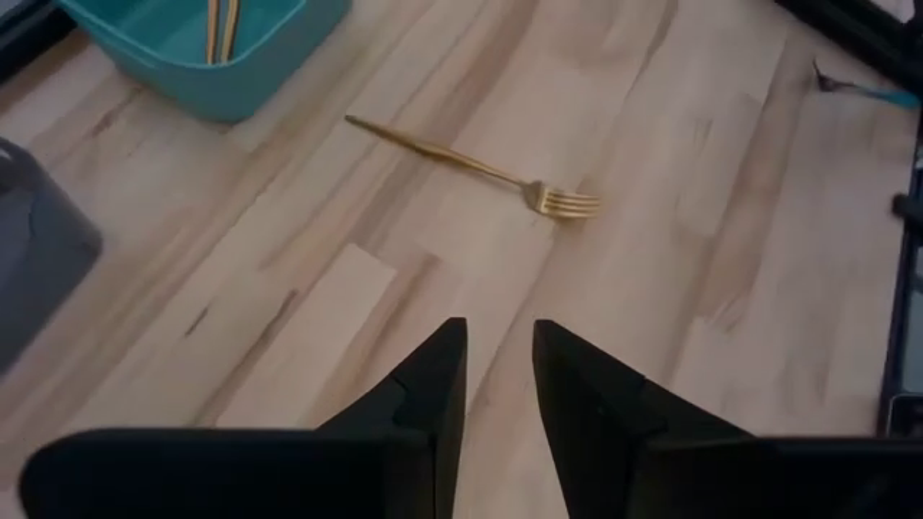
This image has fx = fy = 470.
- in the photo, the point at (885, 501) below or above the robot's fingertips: below
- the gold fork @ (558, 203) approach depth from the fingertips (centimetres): 28.5
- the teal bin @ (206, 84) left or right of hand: left
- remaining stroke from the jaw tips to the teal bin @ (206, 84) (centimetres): 20.7
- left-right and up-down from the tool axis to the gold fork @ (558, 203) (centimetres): 6.7 right / 3.0 down
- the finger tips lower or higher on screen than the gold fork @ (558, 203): lower
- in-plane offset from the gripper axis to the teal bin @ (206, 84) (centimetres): 16.9 left / 6.2 up
